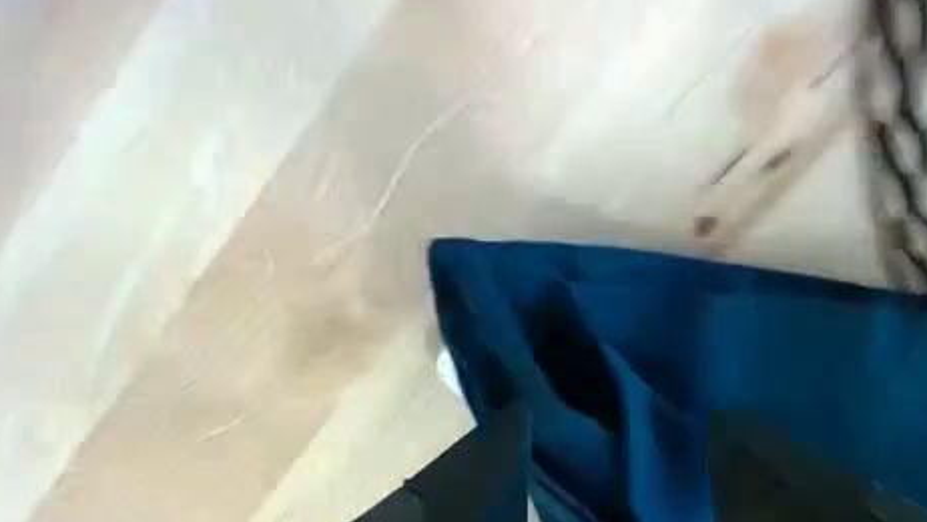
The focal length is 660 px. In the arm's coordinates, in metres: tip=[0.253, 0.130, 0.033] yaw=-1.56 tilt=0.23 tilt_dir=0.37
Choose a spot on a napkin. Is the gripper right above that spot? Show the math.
Napkin: at (887, 402)
Where the gripper would land: (621, 379)
Error right in the image ≈ 0.062 m
Error up in the image ≈ -0.005 m
Image right, in the arm's axes = (cos(yaw), sin(yaw)) = (cos(-1.56), sin(-1.56)) = (0.011, -1.000)
Image up, in the arm's axes = (-sin(yaw), cos(yaw)) = (1.000, 0.011)
Move = error right · image right + error up · image up = 0.062 · (0.011, -1.000) + (-0.005) · (1.000, 0.011) = (-0.004, -0.062) m
New position = tip + move = (0.253, 0.130) + (-0.004, -0.062) = (0.249, 0.068) m
Length of the move = √((-0.004)² + (-0.062)²) = 0.062 m
Lined up (within 0.02 m)? 0.062 ≥ 0.02, so no
